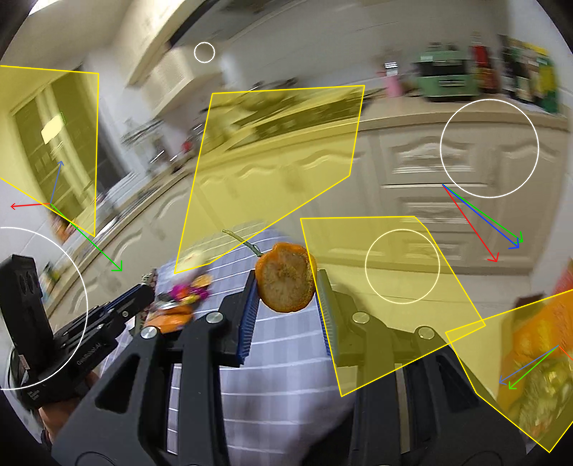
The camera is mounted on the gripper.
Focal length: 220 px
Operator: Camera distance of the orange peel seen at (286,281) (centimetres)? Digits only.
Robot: 12.2
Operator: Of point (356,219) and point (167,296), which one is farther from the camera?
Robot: point (356,219)
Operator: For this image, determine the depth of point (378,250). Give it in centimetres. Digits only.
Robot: 99.6
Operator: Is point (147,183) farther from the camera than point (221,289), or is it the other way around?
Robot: point (147,183)
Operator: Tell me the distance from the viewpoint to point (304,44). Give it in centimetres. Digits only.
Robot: 97.9
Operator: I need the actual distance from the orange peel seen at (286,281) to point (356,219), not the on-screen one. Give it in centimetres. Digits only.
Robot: 87.5
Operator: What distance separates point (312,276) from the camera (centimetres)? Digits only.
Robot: 12.0
